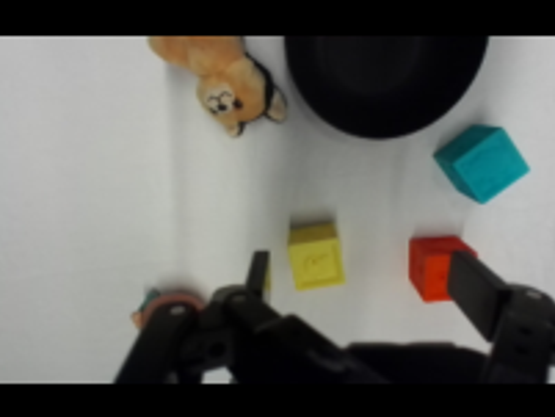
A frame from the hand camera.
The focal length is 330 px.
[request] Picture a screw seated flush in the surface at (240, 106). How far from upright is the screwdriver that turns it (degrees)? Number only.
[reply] 33
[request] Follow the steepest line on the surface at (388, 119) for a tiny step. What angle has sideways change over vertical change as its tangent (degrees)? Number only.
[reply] 24
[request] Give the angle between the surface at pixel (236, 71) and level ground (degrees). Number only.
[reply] 22
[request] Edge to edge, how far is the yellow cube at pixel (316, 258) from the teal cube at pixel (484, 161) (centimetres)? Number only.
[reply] 13
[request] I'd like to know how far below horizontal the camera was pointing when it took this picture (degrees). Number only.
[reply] 73
